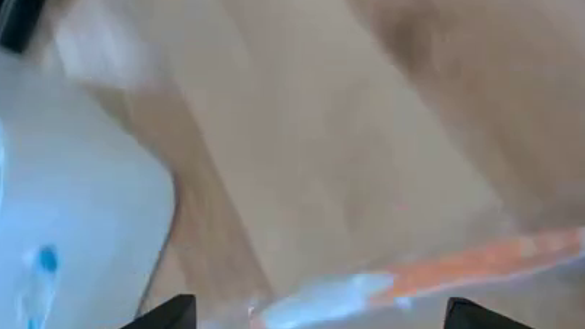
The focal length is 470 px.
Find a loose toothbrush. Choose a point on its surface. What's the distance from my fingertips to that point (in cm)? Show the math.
Where the fingertips would meet: at (322, 315), depth ≈ 10.9 cm
Loose toothbrush: at (468, 268), depth ≈ 13.6 cm
Ahead = object depth - fingertip depth = 13.6 - 10.9 = 2.7 cm
Right of the fingertips ≈ 4.5 cm
Down from the fingertips ≈ -0.9 cm
Straight-line distance = sqrt(ahead^2 + right^2 + down^2) = sqrt(2.7^2 + 4.5^2 + (-0.9)^2) = 5.3 cm
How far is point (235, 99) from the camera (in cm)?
21.3
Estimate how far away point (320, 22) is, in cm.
18.1
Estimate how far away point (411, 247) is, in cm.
14.9
